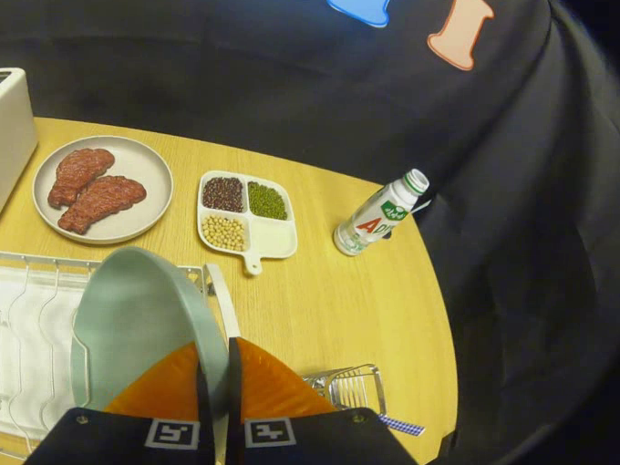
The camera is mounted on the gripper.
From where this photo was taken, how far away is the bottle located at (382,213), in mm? 441 mm
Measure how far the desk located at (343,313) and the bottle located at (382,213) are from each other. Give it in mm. 179 mm
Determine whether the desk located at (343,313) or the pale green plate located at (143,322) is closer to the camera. the pale green plate
